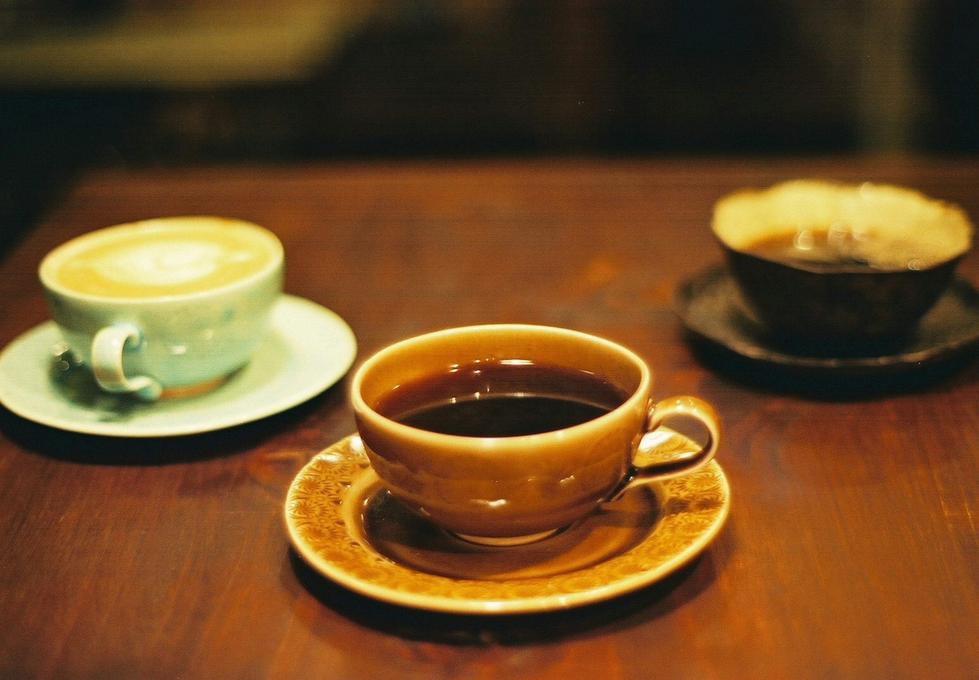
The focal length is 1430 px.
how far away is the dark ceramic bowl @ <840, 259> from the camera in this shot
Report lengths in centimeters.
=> approximately 64 centimeters
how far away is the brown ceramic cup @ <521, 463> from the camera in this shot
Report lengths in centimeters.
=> approximately 44 centimeters
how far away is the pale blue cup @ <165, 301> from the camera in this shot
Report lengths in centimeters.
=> approximately 56 centimeters
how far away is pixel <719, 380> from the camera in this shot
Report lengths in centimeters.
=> approximately 60 centimeters
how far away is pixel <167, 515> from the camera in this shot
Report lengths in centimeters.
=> approximately 51 centimeters
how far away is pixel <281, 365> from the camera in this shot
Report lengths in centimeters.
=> approximately 61 centimeters
